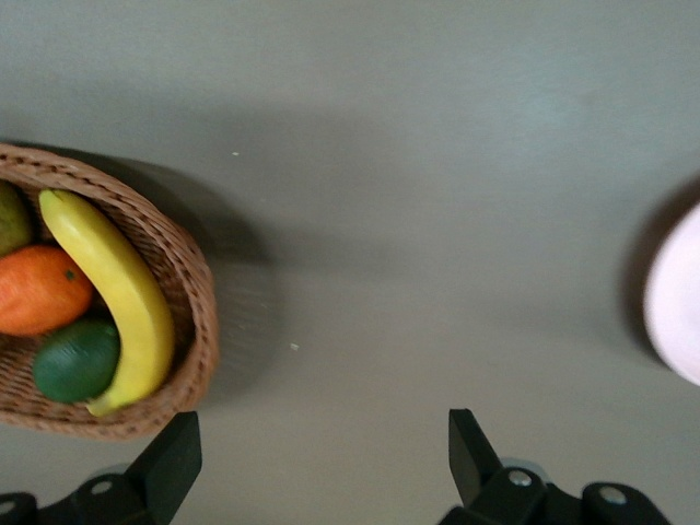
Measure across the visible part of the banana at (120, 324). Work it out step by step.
Real size ≈ 16.4 cm
Opposite edges: (92, 206), (138, 399)
Size in pixels = sqrt((138 - 92)^2 + (399 - 206)^2) = 198 px
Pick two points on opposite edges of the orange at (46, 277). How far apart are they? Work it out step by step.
Real size ≈ 6.7 cm
Opposite edges: (46, 246), (46, 330)
Size in pixels = 330 - 246 = 84 px
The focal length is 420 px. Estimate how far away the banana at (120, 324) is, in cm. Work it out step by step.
Distance = focal length * real size / size in pixels = 420 * 16.4 / 198 = 34.8 cm
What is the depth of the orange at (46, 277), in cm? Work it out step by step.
Distance = focal length * real size / size in pixels = 420 * 6.7 / 84 = 33.5 cm
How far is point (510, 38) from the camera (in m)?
0.30
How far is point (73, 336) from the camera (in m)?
0.34
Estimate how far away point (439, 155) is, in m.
0.33
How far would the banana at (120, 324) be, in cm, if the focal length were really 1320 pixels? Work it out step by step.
Distance = focal length * real size / size in pixels = 1320 * 16.4 / 198 = 109.3 cm
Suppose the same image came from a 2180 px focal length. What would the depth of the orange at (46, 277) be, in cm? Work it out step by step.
Distance = focal length * real size / size in pixels = 2180 * 6.7 / 84 = 173.9 cm
